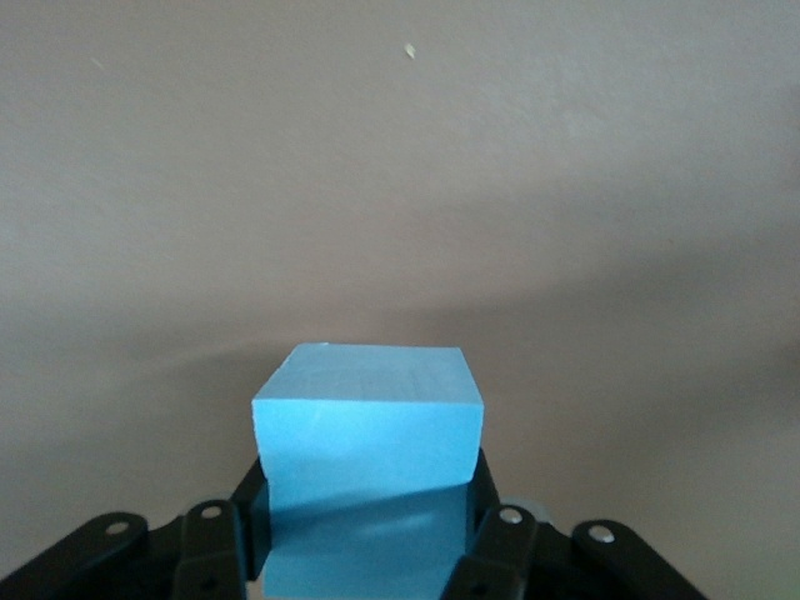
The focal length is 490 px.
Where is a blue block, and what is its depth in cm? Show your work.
Position in the image: (368, 430)
Opposite edges: (265, 470), (472, 472)
Apparent span = sqrt((472 - 265)^2 + (472 - 470)^2) = 207 px
True span ≈ 5.6 cm
Depth = focal length * true span / apparent span = 490 * 5.6 / 207 = 13.3 cm
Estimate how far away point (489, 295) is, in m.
0.280
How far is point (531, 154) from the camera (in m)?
0.270
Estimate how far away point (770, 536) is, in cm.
34.9
